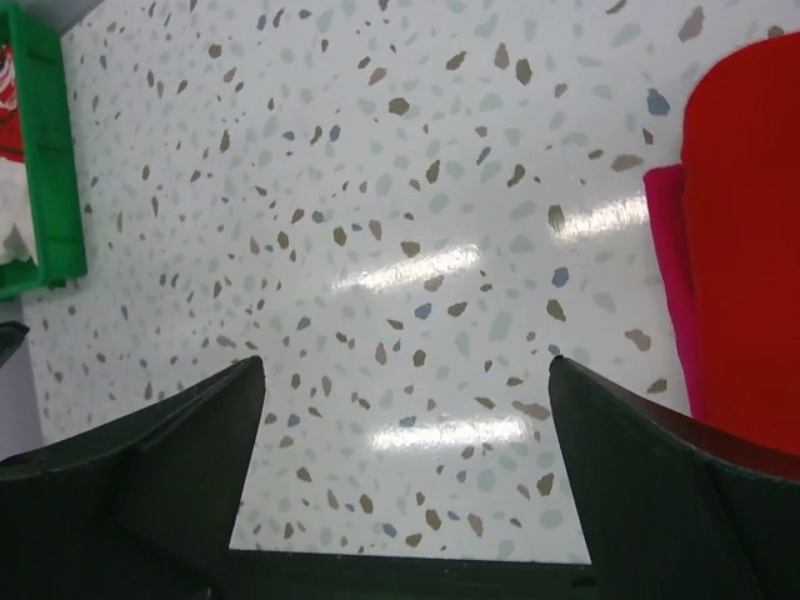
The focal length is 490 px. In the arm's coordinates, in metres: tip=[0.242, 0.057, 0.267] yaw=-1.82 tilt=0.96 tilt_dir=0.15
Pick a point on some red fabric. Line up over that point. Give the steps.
Red fabric: at (743, 124)
Spot straight below the gripper: (570, 326)
Error right in the image ≈ 0.100 m
Error up in the image ≈ 0.104 m
Image right, in the arm's axes = (cos(yaw), sin(yaw)) = (cos(-1.82), sin(-1.82)) = (-0.247, -0.969)
Image up, in the arm's axes = (-sin(yaw), cos(yaw)) = (0.969, -0.247)
Move = error right × image right + error up × image up = 0.100 × (-0.247, -0.969) + 0.104 × (0.969, -0.247) = (0.076, -0.123) m
New position = tip + move = (0.242, 0.057) + (0.076, -0.123) = (0.318, -0.066) m
Distance to move = √(0.076² + (-0.123)²) = 0.145 m
Lined up before moving (within 0.02 m)? 0.145 ≥ 0.02, so no
